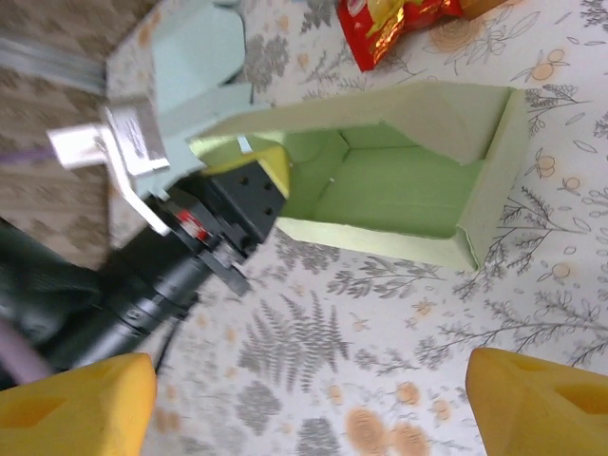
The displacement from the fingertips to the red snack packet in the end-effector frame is 6 cm right, 10 cm up and 28 cm forward.
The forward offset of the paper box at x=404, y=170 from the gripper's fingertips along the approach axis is 21 cm.
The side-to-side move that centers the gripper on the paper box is 8 cm right.
